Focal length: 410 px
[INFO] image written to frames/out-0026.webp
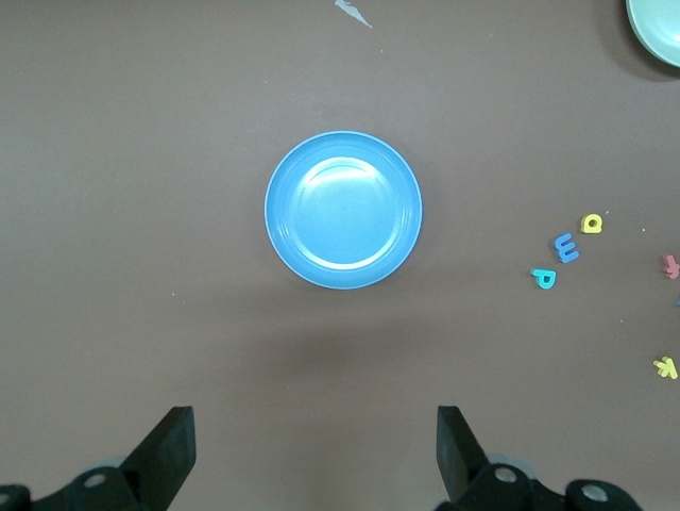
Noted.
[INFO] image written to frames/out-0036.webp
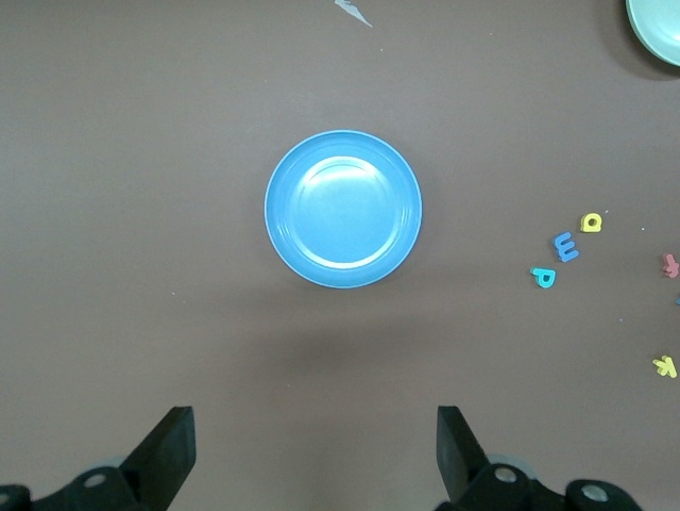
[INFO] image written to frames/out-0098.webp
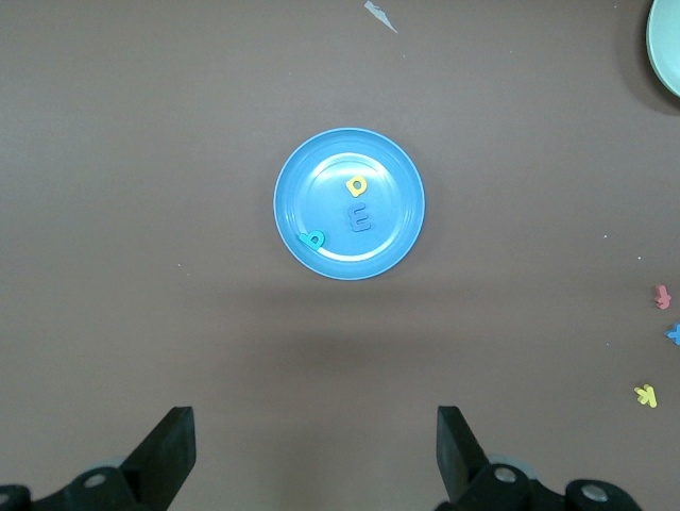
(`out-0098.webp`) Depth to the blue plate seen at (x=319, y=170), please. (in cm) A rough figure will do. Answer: 55 centimeters.
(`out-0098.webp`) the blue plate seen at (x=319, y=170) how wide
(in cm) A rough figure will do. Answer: 20 centimeters.
